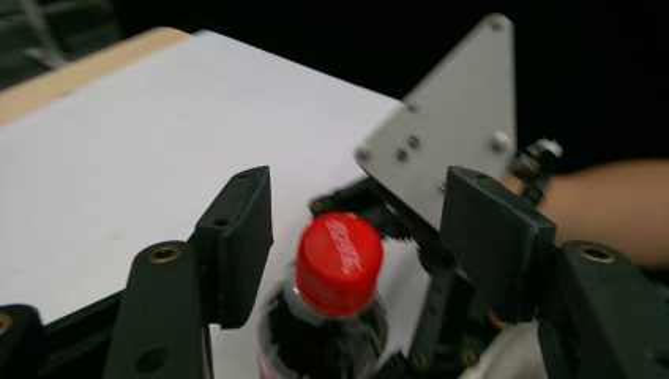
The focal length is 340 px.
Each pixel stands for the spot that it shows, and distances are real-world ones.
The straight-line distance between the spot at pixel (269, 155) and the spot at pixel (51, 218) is 8.6 inches.
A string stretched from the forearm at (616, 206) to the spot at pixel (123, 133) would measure 19.8 inches.
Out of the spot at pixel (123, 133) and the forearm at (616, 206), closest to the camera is the forearm at (616, 206).
